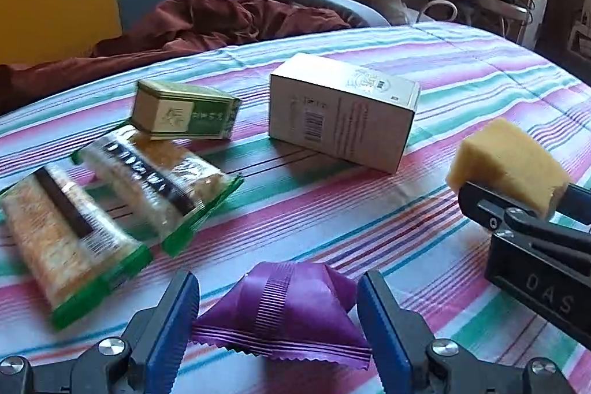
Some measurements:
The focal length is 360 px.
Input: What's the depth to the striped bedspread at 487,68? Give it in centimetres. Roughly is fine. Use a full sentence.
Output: The camera sees the striped bedspread at 487,68 at a depth of 41 cm.
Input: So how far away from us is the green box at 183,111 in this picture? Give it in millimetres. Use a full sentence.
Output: Along the camera's viewing axis, the green box at 183,111 is 211 mm out.
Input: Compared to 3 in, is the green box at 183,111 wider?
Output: no
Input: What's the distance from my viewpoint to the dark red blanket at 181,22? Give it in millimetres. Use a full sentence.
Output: From the lens, the dark red blanket at 181,22 is about 495 mm away.
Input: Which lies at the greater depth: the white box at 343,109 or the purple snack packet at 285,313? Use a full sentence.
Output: Of the white box at 343,109 and the purple snack packet at 285,313, the more distant from the viewpoint is the white box.
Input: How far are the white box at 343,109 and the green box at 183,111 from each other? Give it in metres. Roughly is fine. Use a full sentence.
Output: The Euclidean distance from the white box at 343,109 to the green box at 183,111 measures 0.10 m.
